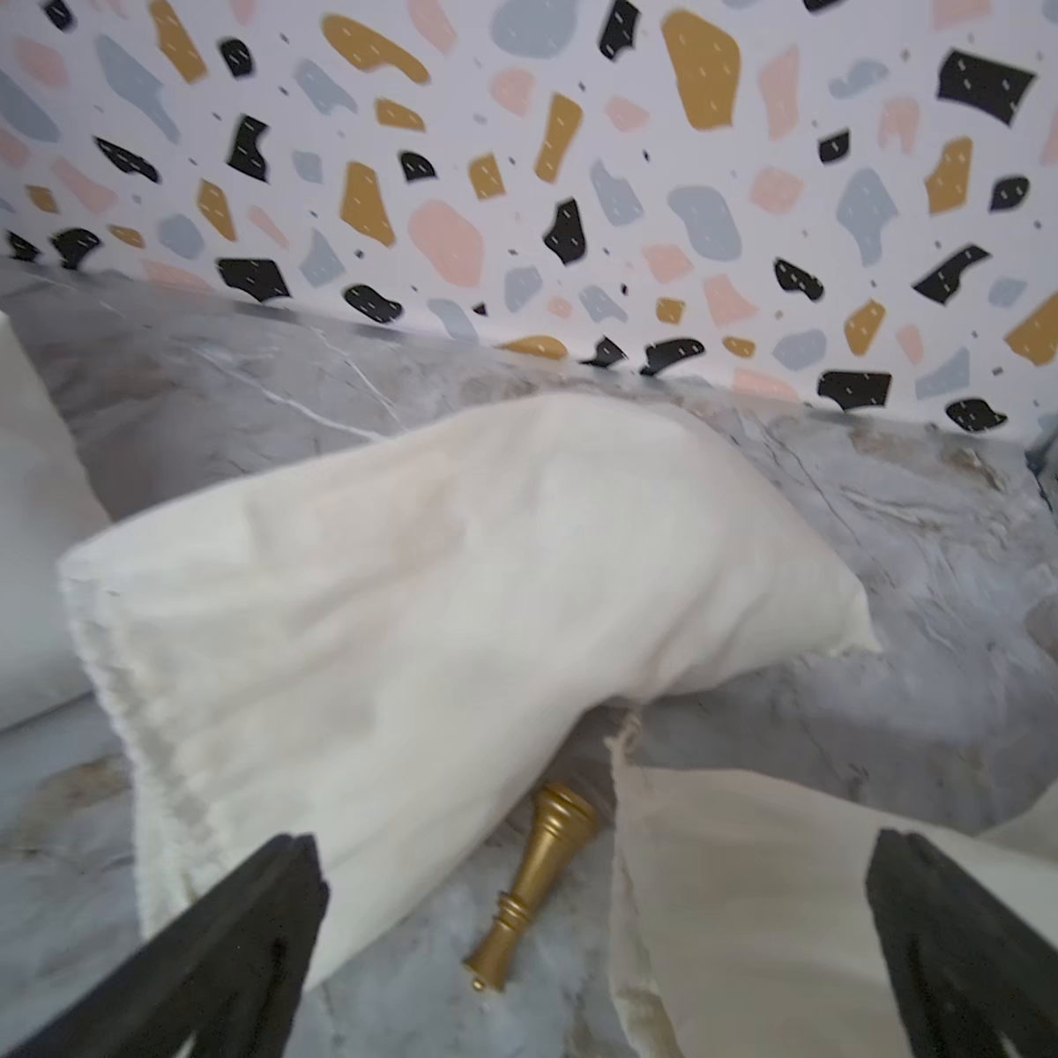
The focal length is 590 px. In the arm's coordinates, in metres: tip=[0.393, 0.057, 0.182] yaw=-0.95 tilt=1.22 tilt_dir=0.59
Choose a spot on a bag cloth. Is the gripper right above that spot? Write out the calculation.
Bag cloth: at (352, 633)
Spot straight below the gripper: (560, 1009)
Offset right in the image ≈ -0.088 m
Offset up in the image ≈ 0.096 m
Image right, in the arm's axes = (cos(yaw), sin(yaw)) = (cos(-0.95), sin(-0.95)) = (0.582, -0.813)
Image up, in the arm's axes = (-sin(yaw), cos(yaw)) = (0.813, 0.582)
Move = offset right × image right + offset up × image up = -0.088 × (0.582, -0.813) + 0.096 × (0.813, 0.582) = (0.027, 0.127) m
Goal = tip + move = (0.393, 0.057) + (0.027, 0.127) = (0.420, 0.184) m
Length of the move = √(0.027² + 0.127²) = 0.130 m
Lined up (within 0.02 m)? 0.130 ≥ 0.02, so no
